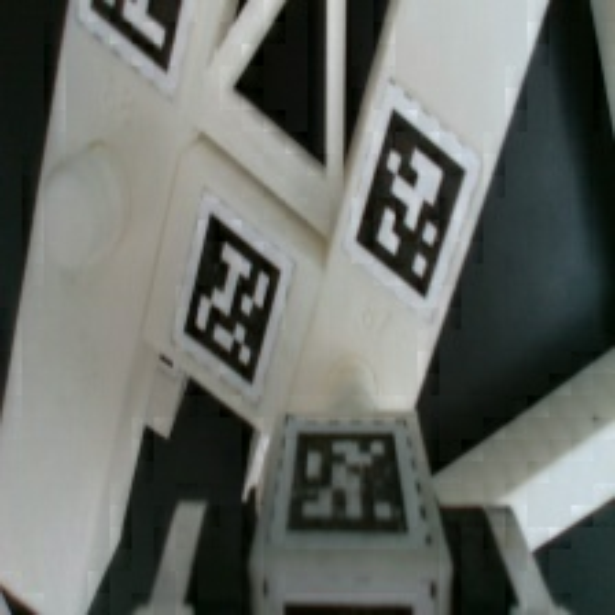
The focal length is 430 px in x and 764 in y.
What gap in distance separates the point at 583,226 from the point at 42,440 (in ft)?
0.735

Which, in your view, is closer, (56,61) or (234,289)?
(234,289)

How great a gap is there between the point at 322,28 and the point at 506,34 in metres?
0.104

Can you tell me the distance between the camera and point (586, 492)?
0.196m

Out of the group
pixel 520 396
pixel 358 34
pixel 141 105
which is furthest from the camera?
pixel 520 396

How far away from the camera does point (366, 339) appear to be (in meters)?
0.119

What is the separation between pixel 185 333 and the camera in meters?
0.122

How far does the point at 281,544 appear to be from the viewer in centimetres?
6.6

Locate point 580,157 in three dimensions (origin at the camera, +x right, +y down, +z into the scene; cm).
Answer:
(12.3, -3.7, 19.9)

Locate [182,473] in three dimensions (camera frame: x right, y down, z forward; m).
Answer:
(-0.071, 0.052, 0.237)

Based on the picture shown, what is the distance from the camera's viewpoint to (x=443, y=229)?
114 millimetres

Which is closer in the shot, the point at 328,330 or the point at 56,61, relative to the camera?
the point at 328,330

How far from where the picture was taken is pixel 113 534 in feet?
0.521

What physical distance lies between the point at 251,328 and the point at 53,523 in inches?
2.78

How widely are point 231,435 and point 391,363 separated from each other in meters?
0.133

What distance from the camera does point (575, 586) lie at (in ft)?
0.778

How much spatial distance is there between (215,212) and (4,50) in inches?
6.12

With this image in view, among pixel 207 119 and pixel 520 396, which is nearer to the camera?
pixel 207 119

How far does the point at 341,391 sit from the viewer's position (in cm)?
11.9

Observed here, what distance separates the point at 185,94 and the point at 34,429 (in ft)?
0.236

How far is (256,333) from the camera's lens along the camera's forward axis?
121mm

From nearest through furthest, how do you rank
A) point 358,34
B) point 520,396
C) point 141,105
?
point 141,105, point 358,34, point 520,396

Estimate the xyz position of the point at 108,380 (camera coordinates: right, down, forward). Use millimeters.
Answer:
(-58, 12, 124)
